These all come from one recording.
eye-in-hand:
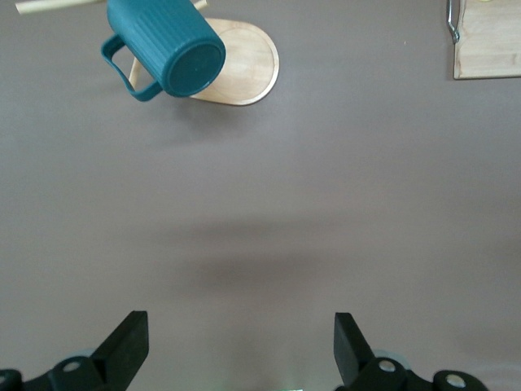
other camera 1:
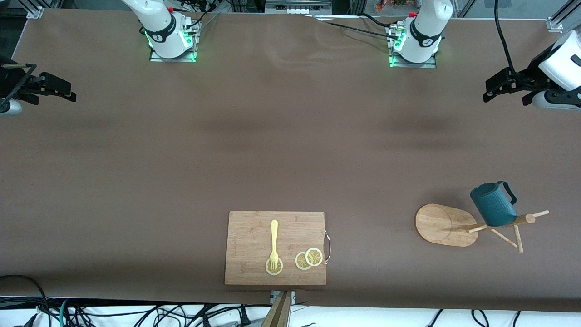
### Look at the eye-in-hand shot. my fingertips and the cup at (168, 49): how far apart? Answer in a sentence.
The gap from the gripper tips to the cup at (168, 49) is around 251 mm.

